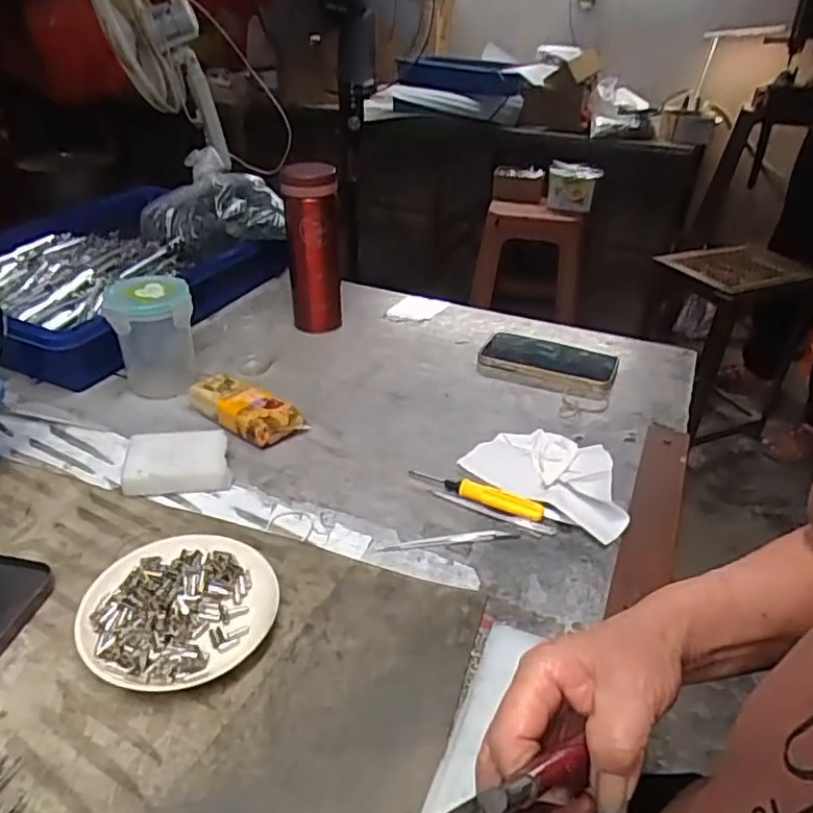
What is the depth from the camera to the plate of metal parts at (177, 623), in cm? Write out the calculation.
Edge pixels: (76, 614), (278, 614)
Real size across the line of sight ≈ 13.2 cm
Size in the image = 278 − 76 = 202 px
Focal length ≈ 640 px
Depth = focal length × real size ÷ size in the image = 640 × 13.2 ÷ 202 = 41.8 cm
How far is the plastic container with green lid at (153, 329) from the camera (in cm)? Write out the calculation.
Edge pixels: (148, 276), (148, 398)
Real size across the line of sight ≈ 12.2 cm
Size in the image = 398 − 276 = 122 px
Depth = focal length × real size ÷ size in the image = 640 × 12.2 ÷ 122 = 64.0 cm
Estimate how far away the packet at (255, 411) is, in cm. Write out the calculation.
Edge pixels: (193, 385), (294, 434)
Real size across the line of sight ≈ 10.8 cm
Size in the image = √((294 − 193)² + (434 − 385)²) = 112 px
Depth = focal length × real size ÷ size in the image = 640 × 10.8 ÷ 112 = 61.7 cm
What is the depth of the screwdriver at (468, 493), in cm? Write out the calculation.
Edge pixels: (410, 470), (543, 516)
Real size across the line of sight ≈ 11.6 cm
Size in the image = √((543 − 410)² + (516 − 470)²) = 141 px
Depth = focal length × real size ÷ size in the image = 640 × 11.6 ÷ 141 = 52.7 cm
